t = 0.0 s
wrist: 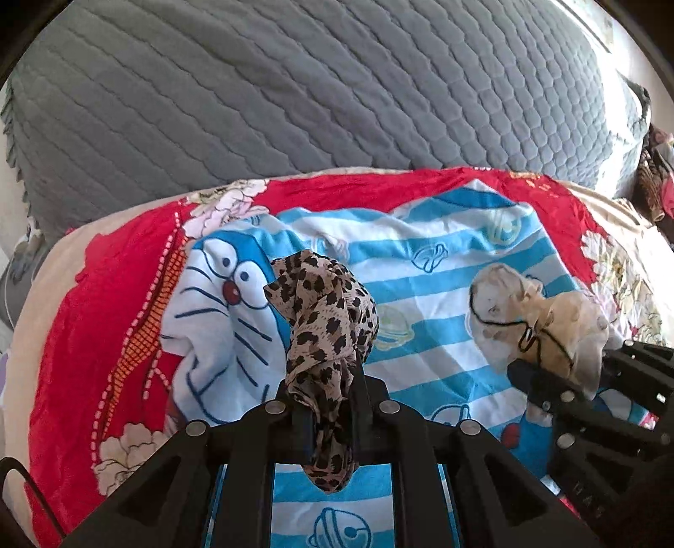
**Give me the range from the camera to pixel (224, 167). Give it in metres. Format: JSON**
{"result_m": 0.345}

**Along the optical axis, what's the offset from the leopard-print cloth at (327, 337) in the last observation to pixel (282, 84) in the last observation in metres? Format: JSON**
{"result_m": 0.190}

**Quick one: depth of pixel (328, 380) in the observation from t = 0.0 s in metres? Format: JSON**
{"result_m": 0.080}

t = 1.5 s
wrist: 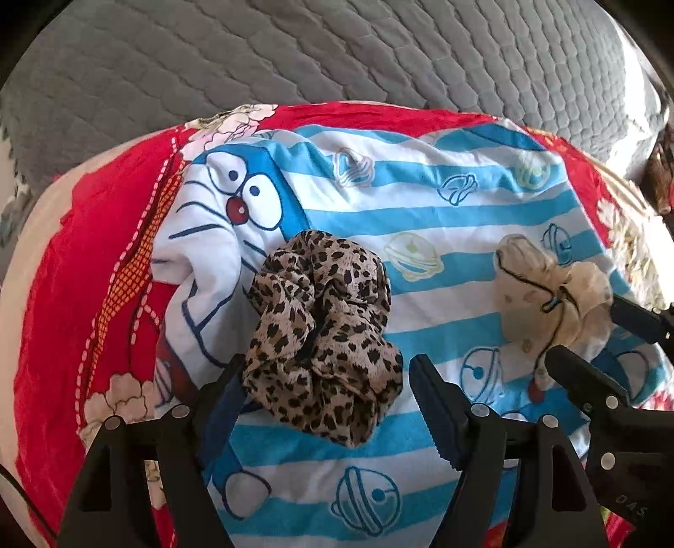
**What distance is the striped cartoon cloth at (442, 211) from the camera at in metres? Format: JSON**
{"result_m": 0.180}

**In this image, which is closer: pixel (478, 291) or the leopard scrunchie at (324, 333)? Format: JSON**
{"result": "leopard scrunchie at (324, 333)"}

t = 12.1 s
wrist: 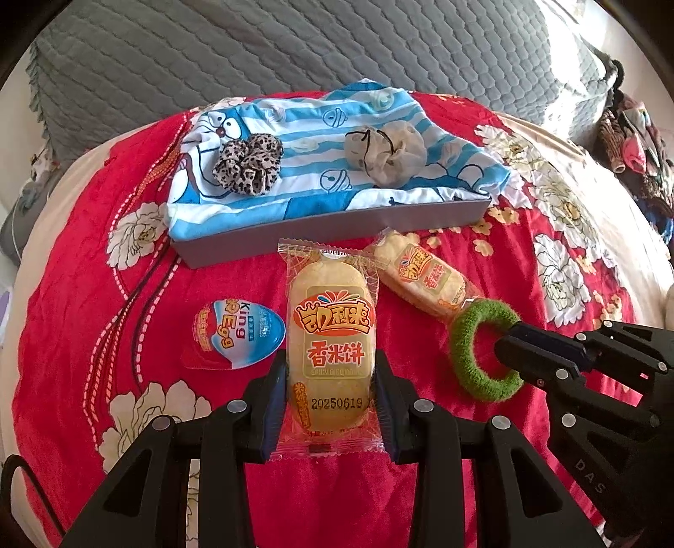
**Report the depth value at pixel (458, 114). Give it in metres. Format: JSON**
{"result_m": 0.366}

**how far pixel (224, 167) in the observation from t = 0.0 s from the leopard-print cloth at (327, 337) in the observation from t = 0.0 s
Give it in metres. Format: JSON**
{"result_m": 0.368}

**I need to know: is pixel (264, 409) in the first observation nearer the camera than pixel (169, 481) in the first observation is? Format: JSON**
{"result": false}

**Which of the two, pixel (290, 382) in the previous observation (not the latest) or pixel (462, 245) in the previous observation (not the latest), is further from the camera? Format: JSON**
{"result": "pixel (462, 245) in the previous observation (not the latest)"}

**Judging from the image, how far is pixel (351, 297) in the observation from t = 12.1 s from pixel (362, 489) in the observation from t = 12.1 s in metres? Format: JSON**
{"result_m": 0.128}

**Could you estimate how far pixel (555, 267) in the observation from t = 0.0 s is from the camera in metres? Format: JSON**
{"result_m": 0.164}

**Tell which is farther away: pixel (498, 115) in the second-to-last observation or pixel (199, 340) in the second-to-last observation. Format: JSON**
{"result": "pixel (498, 115) in the second-to-last observation"}

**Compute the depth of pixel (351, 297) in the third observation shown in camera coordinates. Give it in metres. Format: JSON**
{"result_m": 0.118}

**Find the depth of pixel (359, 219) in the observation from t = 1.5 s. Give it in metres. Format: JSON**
{"result_m": 0.178}

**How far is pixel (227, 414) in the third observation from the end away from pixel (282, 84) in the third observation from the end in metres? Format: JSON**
{"result_m": 0.387}

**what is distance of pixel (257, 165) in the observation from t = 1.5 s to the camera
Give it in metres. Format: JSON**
{"result_m": 0.145}

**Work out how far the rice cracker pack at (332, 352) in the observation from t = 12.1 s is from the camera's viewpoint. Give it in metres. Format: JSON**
{"result_m": 0.107}

